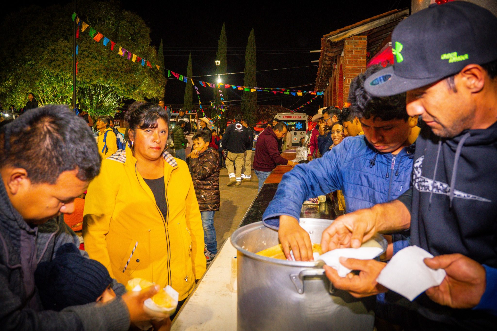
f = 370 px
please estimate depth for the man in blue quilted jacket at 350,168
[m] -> 1.248 meters
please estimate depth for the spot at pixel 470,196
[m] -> 0.814 meters
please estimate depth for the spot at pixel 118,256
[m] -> 1.561 meters
